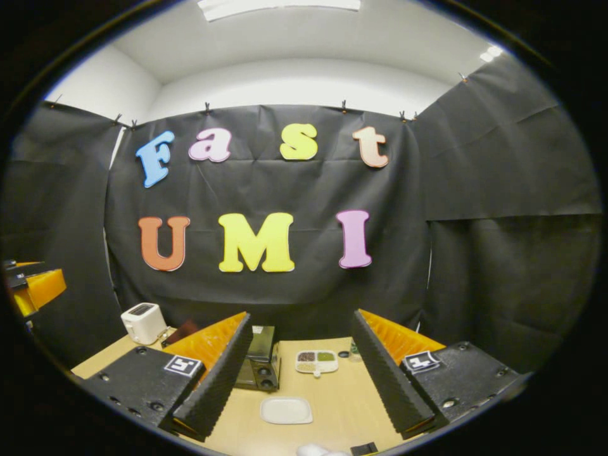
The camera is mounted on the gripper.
Nearer to camera: the divided food tray, or point [311, 221]?
The divided food tray

I'm trying to tell which is farther from the camera, the oven or point [239, 213].
Point [239, 213]

Give the pixel coordinates of the white toaster.
[144, 322]

